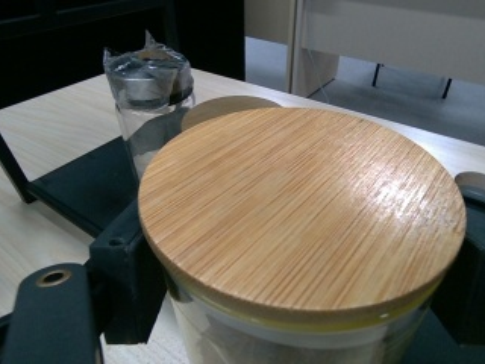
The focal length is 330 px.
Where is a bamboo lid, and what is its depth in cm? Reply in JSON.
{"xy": [302, 205], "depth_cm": 5.7}
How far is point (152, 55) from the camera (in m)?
0.230
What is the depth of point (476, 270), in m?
0.064
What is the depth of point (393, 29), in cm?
140.7
